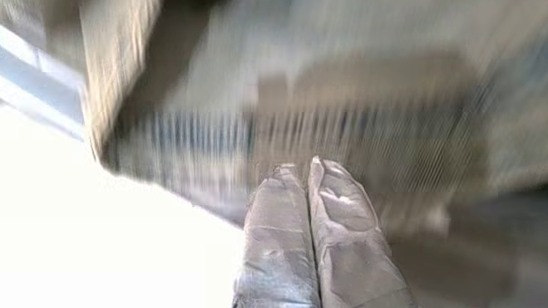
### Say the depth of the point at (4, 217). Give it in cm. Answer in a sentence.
The estimated depth of the point at (4, 217) from the camera is 57.8 cm.

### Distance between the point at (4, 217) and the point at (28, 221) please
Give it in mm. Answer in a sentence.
The straight-line distance between the point at (4, 217) and the point at (28, 221) is 28 mm.

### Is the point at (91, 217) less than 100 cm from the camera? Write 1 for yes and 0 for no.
1

